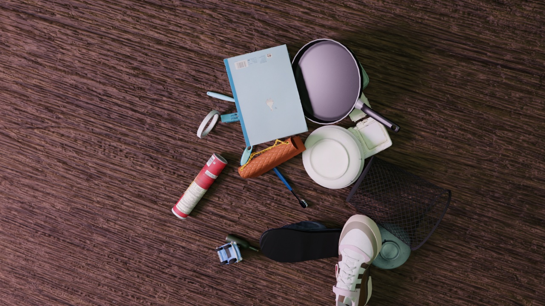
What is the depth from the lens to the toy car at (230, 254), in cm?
112.5
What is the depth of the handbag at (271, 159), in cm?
108.5
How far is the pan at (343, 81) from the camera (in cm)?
102.4
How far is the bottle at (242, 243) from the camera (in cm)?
117.0
